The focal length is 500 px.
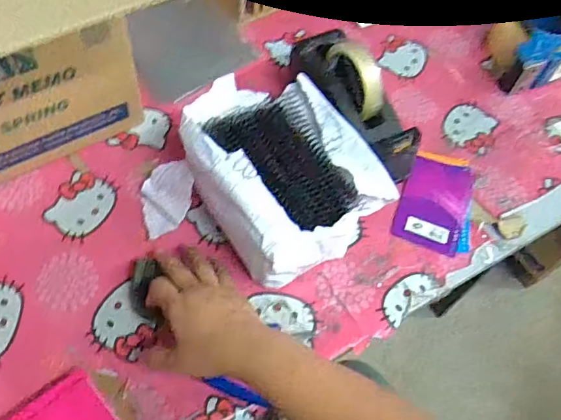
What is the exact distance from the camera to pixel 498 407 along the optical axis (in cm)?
132.6

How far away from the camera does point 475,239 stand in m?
0.606

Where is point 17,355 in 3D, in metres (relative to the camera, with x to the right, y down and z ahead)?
(-0.265, 0.146, 0.502)

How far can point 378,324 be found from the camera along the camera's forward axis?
548mm

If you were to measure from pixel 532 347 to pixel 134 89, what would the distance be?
1.181 meters

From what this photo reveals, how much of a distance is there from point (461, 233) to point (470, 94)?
239mm

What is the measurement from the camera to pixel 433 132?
0.685 metres

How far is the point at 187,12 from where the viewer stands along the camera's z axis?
68.4 centimetres

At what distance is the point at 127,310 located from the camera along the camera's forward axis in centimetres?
53.2

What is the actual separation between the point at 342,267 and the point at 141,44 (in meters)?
0.391

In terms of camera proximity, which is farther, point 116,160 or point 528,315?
point 528,315

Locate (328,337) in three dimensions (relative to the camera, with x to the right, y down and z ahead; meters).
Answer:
(0.051, 0.137, 0.538)

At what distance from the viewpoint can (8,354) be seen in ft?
1.644

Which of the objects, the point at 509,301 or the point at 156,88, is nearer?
the point at 156,88

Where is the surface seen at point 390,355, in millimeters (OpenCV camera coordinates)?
(272, 358, 1244)

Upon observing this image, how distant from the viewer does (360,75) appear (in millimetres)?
590

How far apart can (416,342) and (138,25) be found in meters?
0.981

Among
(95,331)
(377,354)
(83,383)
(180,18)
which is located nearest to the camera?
(83,383)

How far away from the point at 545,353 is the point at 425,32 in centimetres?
91.8

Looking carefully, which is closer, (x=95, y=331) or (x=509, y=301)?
(x=95, y=331)

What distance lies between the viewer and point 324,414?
0.378 m

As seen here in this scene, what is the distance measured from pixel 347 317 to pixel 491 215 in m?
0.233

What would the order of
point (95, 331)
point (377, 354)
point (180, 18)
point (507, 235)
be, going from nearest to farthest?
point (95, 331)
point (507, 235)
point (180, 18)
point (377, 354)
